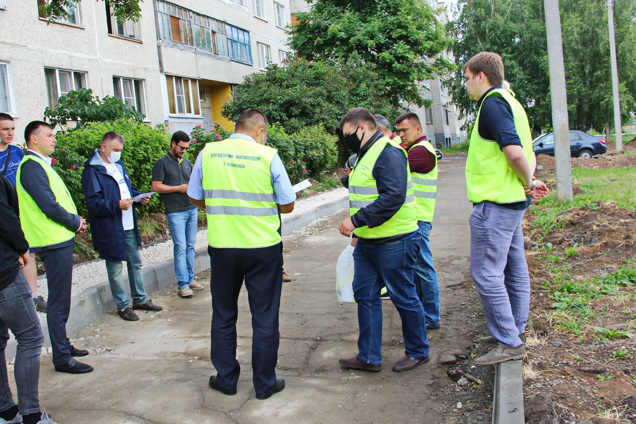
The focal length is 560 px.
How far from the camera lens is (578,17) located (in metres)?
35.6

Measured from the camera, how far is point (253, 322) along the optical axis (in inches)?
155

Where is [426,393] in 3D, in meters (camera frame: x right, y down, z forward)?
(0.75, 1.26, 3.88)

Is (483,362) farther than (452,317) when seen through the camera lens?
No

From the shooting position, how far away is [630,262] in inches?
240

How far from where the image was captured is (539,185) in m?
3.94

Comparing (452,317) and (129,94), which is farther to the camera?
(129,94)

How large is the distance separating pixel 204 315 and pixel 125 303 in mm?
839

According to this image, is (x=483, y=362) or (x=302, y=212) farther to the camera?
(x=302, y=212)

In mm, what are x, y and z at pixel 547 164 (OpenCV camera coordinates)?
(9233, -1923, 22808)

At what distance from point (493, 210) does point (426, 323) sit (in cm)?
142

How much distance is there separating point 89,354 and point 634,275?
5.25 meters

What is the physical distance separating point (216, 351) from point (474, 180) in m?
2.21

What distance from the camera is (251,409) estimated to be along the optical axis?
12.1 feet

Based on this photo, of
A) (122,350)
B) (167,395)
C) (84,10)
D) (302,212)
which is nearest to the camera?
(167,395)

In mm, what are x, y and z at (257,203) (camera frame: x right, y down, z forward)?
(-418, -59, 3852)

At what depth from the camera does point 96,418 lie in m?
3.62

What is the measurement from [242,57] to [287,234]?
66.5 feet

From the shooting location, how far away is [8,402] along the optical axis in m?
3.41

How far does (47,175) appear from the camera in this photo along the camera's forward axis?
4432 millimetres

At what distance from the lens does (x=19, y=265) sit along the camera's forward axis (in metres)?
3.35

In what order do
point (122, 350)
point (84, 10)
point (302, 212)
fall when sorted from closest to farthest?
point (122, 350) → point (302, 212) → point (84, 10)

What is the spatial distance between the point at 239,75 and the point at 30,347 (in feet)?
87.3
